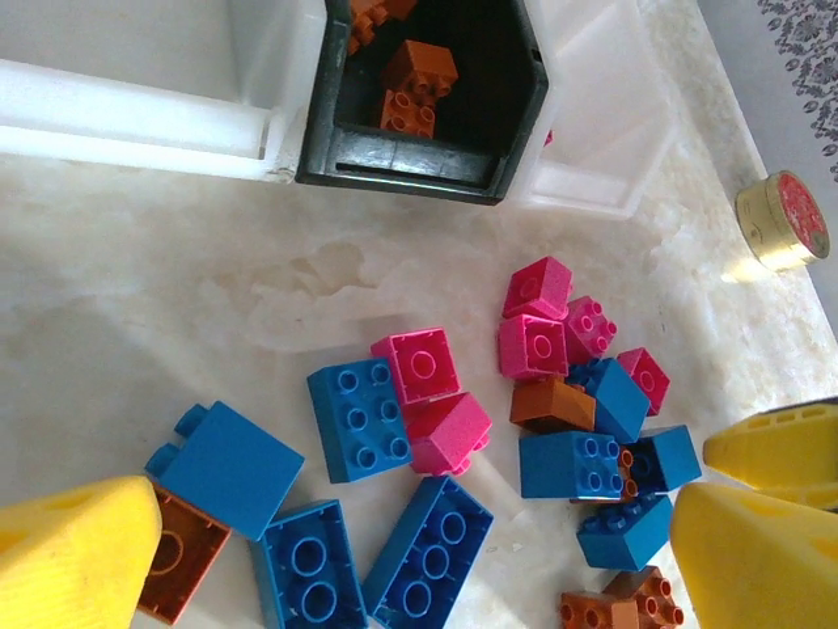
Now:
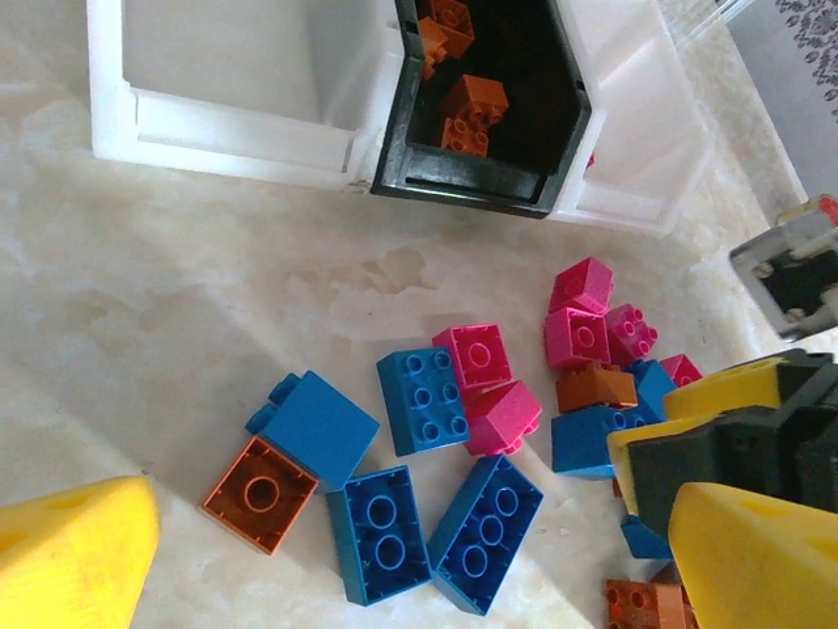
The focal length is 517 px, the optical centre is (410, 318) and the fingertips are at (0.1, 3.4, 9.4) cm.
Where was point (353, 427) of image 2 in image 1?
[272, 465]
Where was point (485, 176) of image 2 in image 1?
[429, 159]
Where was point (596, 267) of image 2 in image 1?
[554, 268]
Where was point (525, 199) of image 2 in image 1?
[475, 185]
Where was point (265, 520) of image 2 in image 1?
[165, 584]
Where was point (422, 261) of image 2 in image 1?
[360, 256]
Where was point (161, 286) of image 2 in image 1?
[36, 301]
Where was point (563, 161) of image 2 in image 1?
[517, 142]
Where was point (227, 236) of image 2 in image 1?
[122, 236]
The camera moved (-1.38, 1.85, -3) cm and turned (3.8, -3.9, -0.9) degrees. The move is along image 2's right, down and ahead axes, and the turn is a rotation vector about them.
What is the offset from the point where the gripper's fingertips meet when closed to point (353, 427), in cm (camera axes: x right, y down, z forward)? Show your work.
Same point in image 1: (272, 465)
Lens distortion: small
Corrected for the turn = (272, 465) rotated by (-3.8, 3.9, 0.9) degrees = (304, 498)
Disparity in y = 498 - 427 = 71 px
Pixels from centre = 498 - 318 = 180 px
Depth = (focal length * move down - pixels from centre * move ahead) / disparity = (517 * 1.85 - 180 * (-3)) / 71 = (956.45 - (-540)) / 71 = 1496.45 / 71 = 21.1 cm
Right of the camera = (x - centre x) * depth / focal length = (353 - 410) * 21.1 / 517 = -2.3 cm
Down from the camera = (y - centre y) * depth / focal length = (427 - 318) * 21.1 / 517 = 4.4 cm
Offset = (right, down, depth) - fingertips = (-2.3, 4.4, 21.1) - (0.1, 3.4, 9.4) = (-2.4, 1.0, 11.7) cm
Between the fingers? no
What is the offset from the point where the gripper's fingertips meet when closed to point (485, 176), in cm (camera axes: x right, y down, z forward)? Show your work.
Same point in image 1: (429, 159)
Lens distortion: small
Corrected for the turn = (429, 159) rotated by (-3.8, 3.9, 0.9) degrees = (466, 196)
Disparity in y = 196 - 176 = 20 px
Pixels from centre = 196 - 318 = -122 px
Depth = (focal length * move down - pixels from centre * move ahead) / disparity = (517 * 1.85 - (-122) * (-3)) / 20 = (956.45 - 366) / 20 = 590.45 / 20 = 29.5 cm
Right of the camera = (x - centre x) * depth / focal length = (485 - 410) * 29.5 / 517 = 4.3 cm
Down from the camera = (y - centre y) * depth / focal length = (176 - 318) * 29.5 / 517 = -8.1 cm
Offset = (right, down, depth) - fingertips = (4.3, -8.1, 29.5) - (0.1, 3.4, 9.4) = (4.2, -11.5, 20.1) cm
Between the fingers? no
